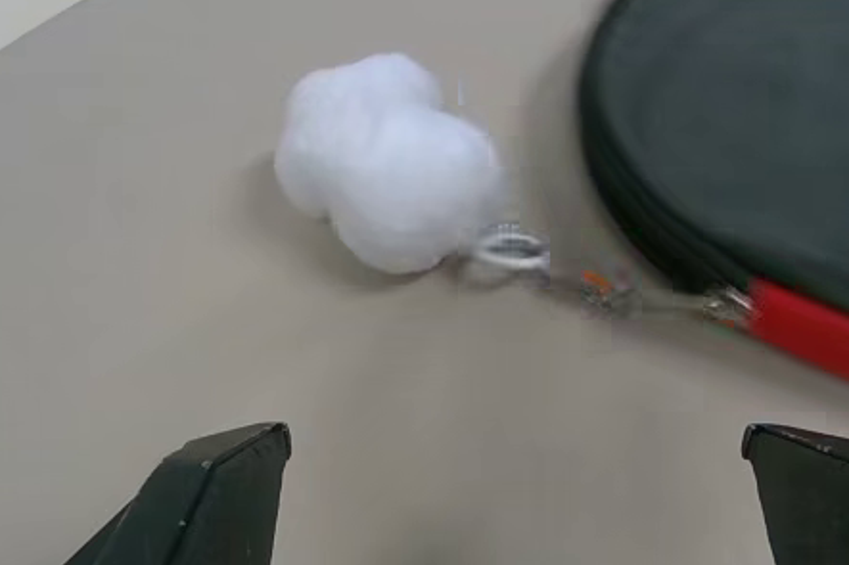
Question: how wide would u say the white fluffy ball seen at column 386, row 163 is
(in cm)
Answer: 4.0cm

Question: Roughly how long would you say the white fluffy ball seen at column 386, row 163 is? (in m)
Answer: 0.057m

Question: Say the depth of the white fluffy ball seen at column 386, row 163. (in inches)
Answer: 6.8in

